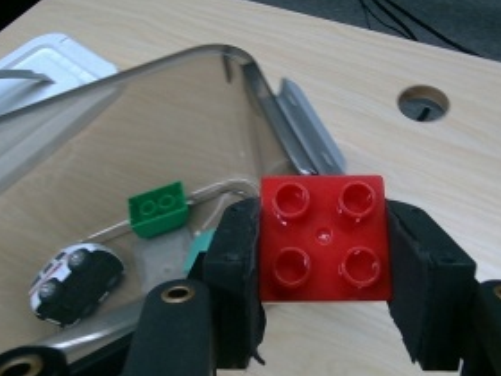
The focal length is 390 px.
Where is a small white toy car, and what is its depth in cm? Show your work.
Position in the image: (81, 274)
Endpoints: (50, 260), (97, 307)
Size in the image = √((97 - 50)² + (307 - 260)²) = 66 px
Actual size ≈ 5.0 cm
Depth = focal length × actual size / size in the image = 390 × 5.0 / 66 = 29.5 cm
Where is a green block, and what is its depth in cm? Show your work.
Position in the image: (158, 206)
Endpoints: (131, 220), (185, 202)
Size in the image = √((185 - 131)² + (220 - 202)²) = 57 px
Actual size ≈ 4.7 cm
Depth = focal length × actual size / size in the image = 390 × 4.7 / 57 = 32.2 cm
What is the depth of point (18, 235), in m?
0.353
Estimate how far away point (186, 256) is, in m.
0.315
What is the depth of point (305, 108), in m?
0.244
